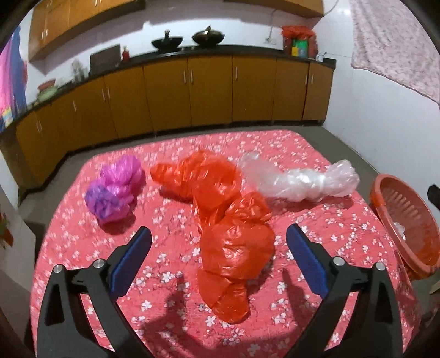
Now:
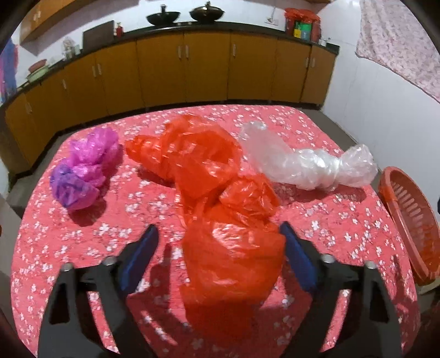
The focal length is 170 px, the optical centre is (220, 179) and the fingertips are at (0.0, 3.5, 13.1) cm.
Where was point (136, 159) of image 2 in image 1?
[159, 182]
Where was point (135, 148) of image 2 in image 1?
[159, 174]
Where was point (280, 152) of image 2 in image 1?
[272, 174]
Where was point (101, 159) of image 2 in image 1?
[129, 181]
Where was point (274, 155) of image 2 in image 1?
[267, 176]
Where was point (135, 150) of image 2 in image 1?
[160, 176]
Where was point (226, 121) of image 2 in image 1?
[230, 148]
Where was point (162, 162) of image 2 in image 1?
[182, 184]
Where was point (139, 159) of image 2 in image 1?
[162, 182]
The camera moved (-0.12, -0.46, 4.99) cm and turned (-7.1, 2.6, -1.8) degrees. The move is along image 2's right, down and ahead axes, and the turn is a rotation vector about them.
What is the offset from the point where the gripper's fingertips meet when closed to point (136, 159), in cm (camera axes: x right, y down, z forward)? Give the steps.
Match in image 1: (159, 182)
Lens distortion: too large to triangulate
Estimated depth ≈ 16.1 cm
Right of the camera ≈ -8.7 cm
Down from the camera ≈ -2.0 cm
From the fingertips = (right, down, depth) − fingertips = (-8.7, -2.0, 16.1) − (0.0, 3.5, 13.1) = (-8.7, -5.5, 3.0) cm
Between the fingers? no
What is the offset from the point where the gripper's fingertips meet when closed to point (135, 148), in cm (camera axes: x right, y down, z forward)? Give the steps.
Match in image 1: (159, 174)
Lens distortion: too large to triangulate
Estimated depth ≈ 15.4 cm
Right of the camera ≈ -8.6 cm
Down from the camera ≈ -3.1 cm
From the fingertips = (right, down, depth) − fingertips = (-8.6, -3.1, 15.4) − (0.0, 3.5, 13.1) = (-8.6, -6.6, 2.3) cm
Between the fingers? no
